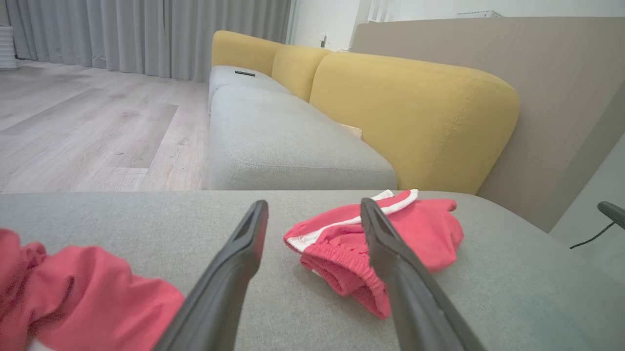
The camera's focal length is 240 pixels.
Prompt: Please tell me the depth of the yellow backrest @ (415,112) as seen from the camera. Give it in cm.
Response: About 78.1 cm

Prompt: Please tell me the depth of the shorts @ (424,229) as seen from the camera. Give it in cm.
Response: About 34.0 cm

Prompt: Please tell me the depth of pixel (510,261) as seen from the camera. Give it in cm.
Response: About 36.6 cm

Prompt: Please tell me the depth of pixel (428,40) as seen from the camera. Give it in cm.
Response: About 111.4 cm

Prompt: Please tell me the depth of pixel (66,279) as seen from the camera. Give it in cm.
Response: About 13.2 cm

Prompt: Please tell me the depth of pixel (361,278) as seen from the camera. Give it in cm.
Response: About 21.0 cm

